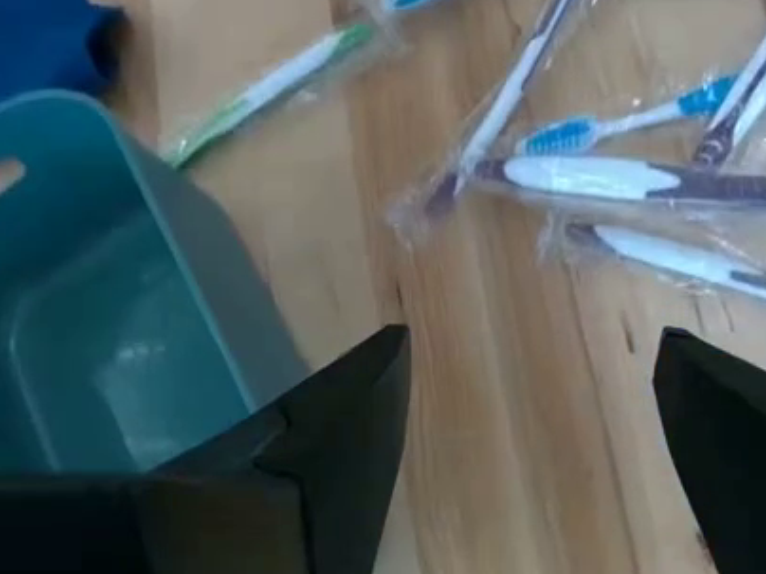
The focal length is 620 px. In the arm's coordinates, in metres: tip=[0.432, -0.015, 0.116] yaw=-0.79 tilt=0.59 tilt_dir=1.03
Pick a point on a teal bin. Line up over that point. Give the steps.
Teal bin: at (82, 345)
Spot straight below the gripper: (560, 365)
Offset right in the picture ≈ -0.202 m
Offset up in the picture ≈ 0.009 m
Picture right, in the arm's axes = (cos(yaw), sin(yaw)) = (cos(-0.79), sin(-0.79)) = (0.704, -0.710)
Picture up, in the arm's axes = (-sin(yaw), cos(yaw)) = (0.710, 0.704)
Move = offset right × picture right + offset up × picture up = -0.202 × (0.704, -0.710) + 0.009 × (0.710, 0.704) = (-0.136, 0.150) m
Target = tip + move = (0.432, -0.015) + (-0.136, 0.150) = (0.296, 0.135) m
Length of the move = √((-0.136)² + 0.150²) = 0.202 m
Lined up before moving (within 0.02 m)? 0.202 ≥ 0.02, so no
